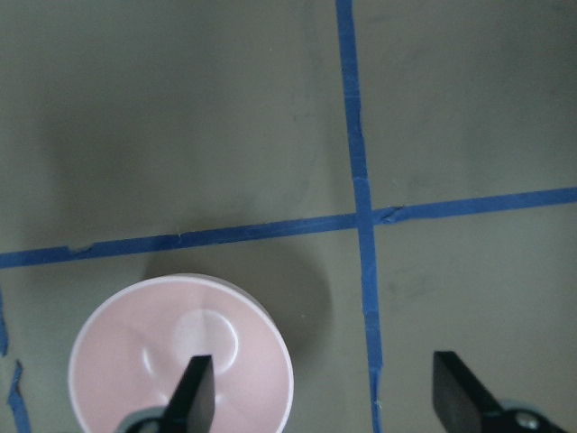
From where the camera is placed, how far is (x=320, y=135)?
257mm

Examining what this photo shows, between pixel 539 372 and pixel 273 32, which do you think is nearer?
pixel 273 32

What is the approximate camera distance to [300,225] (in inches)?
10.43

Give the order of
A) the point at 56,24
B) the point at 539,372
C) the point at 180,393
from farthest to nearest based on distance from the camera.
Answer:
the point at 539,372
the point at 56,24
the point at 180,393

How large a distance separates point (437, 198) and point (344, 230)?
0.062m

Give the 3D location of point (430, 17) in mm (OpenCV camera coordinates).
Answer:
(84, -119, 248)

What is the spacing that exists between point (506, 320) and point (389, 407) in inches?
3.79

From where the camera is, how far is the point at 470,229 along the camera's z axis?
0.266 metres

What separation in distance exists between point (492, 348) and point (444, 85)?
0.569 ft

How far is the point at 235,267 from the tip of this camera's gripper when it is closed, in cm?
12.1

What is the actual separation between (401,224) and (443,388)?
0.455 ft

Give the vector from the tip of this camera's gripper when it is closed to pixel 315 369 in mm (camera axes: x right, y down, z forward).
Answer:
(5, 43, 118)

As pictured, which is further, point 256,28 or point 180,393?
point 256,28

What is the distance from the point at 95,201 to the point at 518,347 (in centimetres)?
29.0

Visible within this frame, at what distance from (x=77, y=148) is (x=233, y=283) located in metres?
0.128

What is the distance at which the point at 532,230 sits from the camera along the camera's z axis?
266mm

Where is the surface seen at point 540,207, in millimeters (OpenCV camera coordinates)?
(159, -6, 264)

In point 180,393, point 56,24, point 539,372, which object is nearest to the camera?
point 180,393

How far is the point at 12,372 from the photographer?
0.906 ft

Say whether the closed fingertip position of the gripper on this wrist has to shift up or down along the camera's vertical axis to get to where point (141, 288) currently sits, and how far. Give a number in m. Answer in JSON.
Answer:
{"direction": "up", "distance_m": 0.020}

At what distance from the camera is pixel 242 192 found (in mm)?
262

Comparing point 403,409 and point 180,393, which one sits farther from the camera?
point 403,409

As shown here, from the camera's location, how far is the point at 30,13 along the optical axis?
246 mm

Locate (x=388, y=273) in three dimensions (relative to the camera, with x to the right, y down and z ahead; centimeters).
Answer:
(6.3, 3.6, 27.0)

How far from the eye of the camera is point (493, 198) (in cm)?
26.4

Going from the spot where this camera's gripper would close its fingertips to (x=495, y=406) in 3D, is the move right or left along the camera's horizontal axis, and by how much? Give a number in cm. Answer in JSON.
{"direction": "right", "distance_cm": 4.3}

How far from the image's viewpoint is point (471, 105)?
0.839 ft
